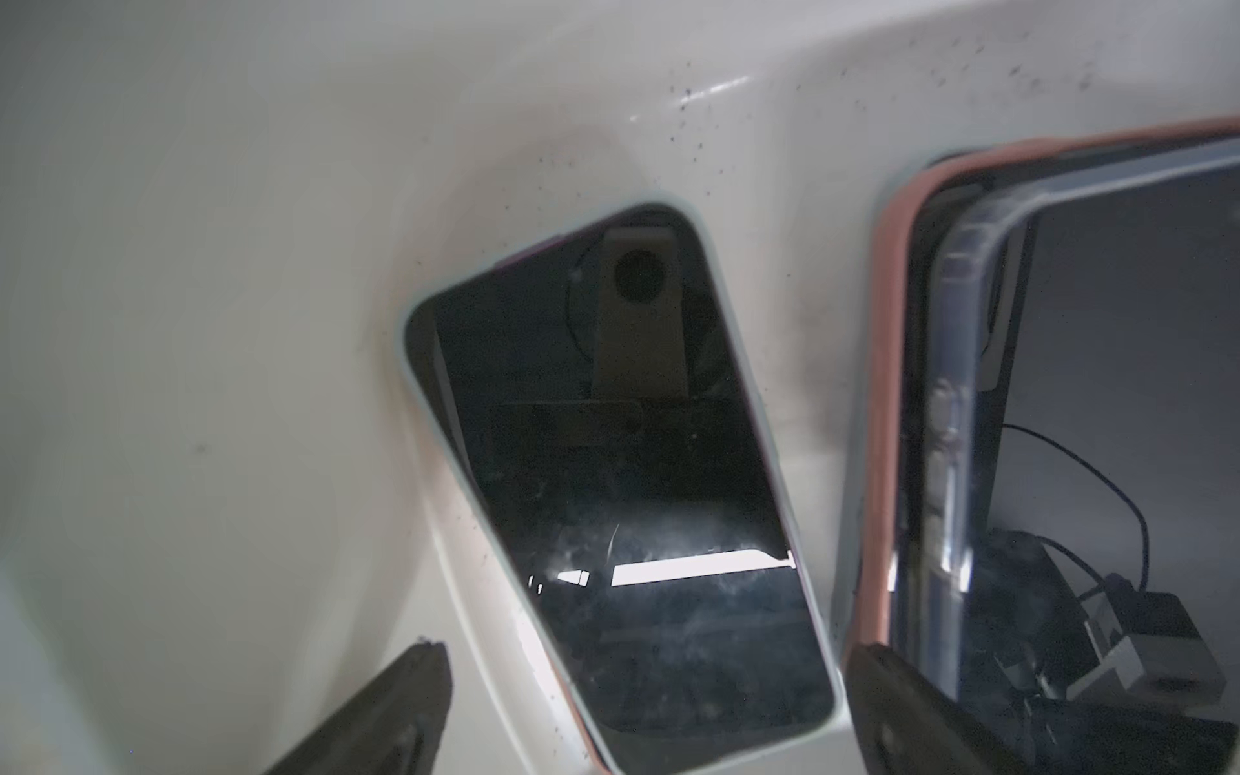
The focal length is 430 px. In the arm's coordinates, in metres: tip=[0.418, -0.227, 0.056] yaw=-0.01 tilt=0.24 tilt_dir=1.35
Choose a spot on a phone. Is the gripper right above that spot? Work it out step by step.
Phone: at (604, 471)
Going straight down, the gripper lands at: (626, 560)
Offset right in the picture ≈ -0.005 m
Offset up in the picture ≈ 0.027 m
Picture right, in the arm's axes = (cos(yaw), sin(yaw)) = (cos(-0.01), sin(-0.01)) = (1.000, -0.010)
Picture up, in the arm's axes = (-sin(yaw), cos(yaw)) = (0.010, 1.000)
Move = offset right * picture right + offset up * picture up = -0.005 * (1.000, -0.010) + 0.027 * (0.010, 1.000) = (-0.005, 0.027) m
Goal = tip + move = (0.418, -0.227) + (-0.005, 0.027) = (0.413, -0.200) m
Length of the move = sqrt((-0.005)^2 + 0.027^2) = 0.027 m
Lined up (within 0.02 m)? 0.027 >= 0.02, so no
